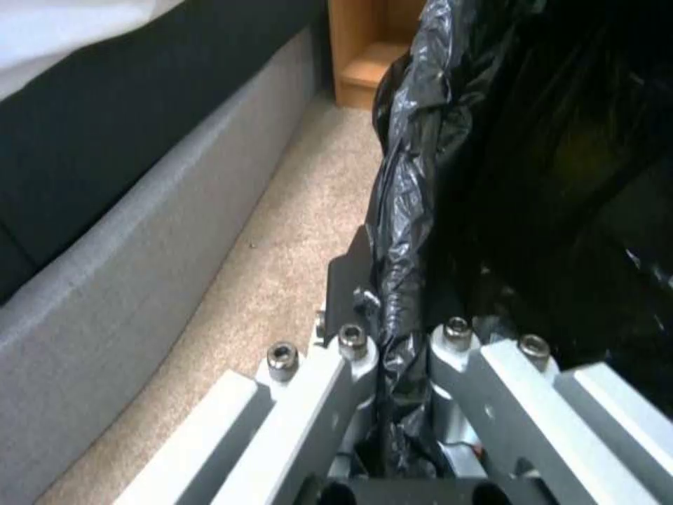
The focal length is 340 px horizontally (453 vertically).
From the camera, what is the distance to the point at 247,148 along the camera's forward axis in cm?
61.7

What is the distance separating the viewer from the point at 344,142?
0.809m

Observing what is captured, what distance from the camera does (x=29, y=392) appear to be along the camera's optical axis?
358mm

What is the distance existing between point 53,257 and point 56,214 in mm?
37

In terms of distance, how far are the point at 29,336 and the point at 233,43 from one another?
39.8 centimetres

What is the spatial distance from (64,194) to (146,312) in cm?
14.7

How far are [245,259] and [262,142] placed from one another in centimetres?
17.9

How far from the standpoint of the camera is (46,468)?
40.5 cm

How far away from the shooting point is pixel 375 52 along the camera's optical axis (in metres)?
0.922

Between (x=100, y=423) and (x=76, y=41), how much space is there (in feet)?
1.128

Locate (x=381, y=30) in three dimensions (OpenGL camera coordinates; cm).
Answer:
(13.0, 49.2, -99.7)

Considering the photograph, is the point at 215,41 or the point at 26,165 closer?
the point at 26,165

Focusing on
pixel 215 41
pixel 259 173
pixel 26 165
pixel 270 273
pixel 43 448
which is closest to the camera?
pixel 26 165

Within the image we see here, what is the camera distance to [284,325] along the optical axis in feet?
1.727

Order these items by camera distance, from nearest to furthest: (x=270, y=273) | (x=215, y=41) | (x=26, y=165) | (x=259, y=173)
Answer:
(x=26, y=165)
(x=215, y=41)
(x=270, y=273)
(x=259, y=173)

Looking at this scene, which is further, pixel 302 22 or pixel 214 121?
pixel 302 22

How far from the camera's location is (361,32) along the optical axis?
908 millimetres

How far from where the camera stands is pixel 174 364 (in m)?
0.506

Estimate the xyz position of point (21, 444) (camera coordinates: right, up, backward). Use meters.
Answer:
(-0.344, -0.154, -0.370)

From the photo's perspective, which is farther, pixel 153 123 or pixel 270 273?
pixel 270 273

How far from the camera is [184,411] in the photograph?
46.1 cm

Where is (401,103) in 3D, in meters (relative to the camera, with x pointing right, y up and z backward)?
(0.023, 0.040, -0.121)

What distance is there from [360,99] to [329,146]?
0.495 ft
